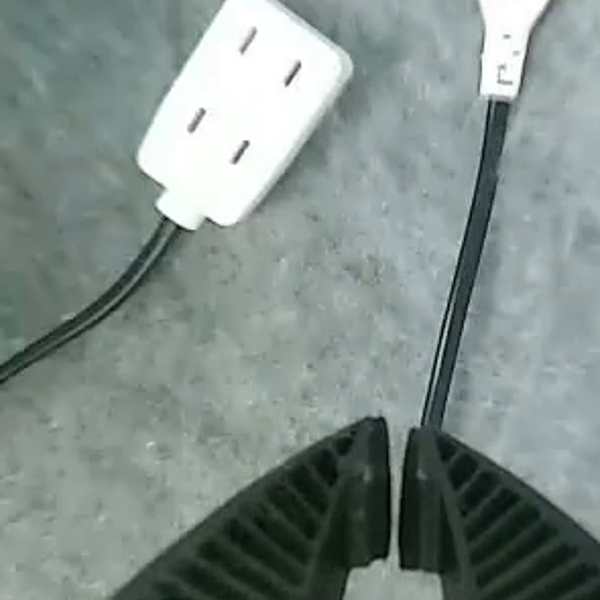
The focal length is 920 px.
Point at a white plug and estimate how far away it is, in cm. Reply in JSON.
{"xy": [259, 80], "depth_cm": 20.8}
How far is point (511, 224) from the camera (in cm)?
23.8
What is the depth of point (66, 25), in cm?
22.7
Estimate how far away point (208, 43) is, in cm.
20.8
